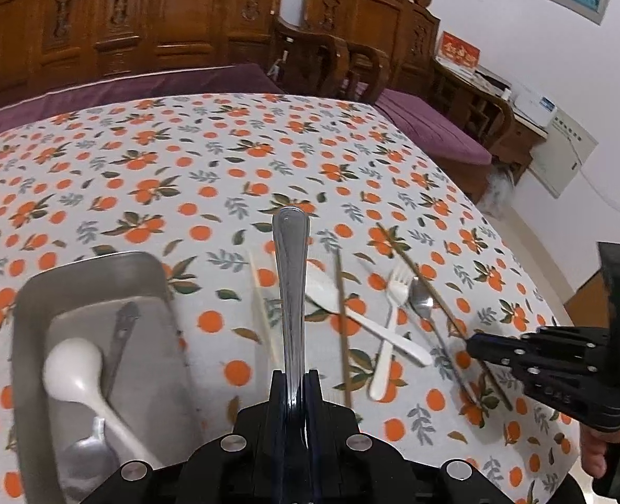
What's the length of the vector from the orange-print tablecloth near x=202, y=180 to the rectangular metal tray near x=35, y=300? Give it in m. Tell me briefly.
Just about 0.241 metres.
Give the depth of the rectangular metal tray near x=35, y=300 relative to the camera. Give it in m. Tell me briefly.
Roughly 0.176 metres.
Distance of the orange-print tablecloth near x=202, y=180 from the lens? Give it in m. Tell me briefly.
It's 0.371 metres away.
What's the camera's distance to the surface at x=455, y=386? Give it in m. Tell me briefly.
Estimated at 0.264 metres.
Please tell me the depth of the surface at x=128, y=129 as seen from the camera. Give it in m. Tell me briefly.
Depth: 0.426 metres.
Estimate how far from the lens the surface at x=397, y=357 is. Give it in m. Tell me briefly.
About 0.271 metres from the camera.
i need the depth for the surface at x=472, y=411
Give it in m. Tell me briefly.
Close to 0.249 metres.
